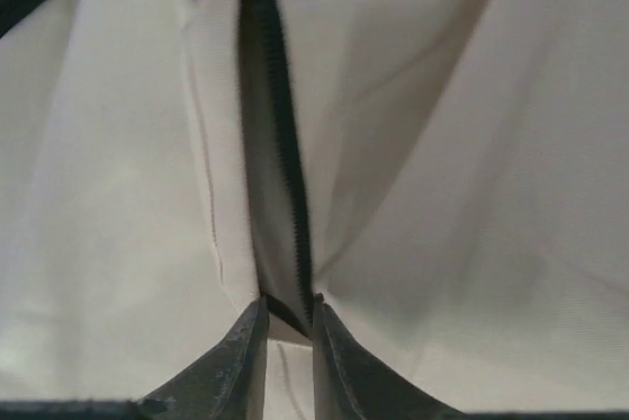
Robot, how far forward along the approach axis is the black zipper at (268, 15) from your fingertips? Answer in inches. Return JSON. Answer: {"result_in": 2.8}
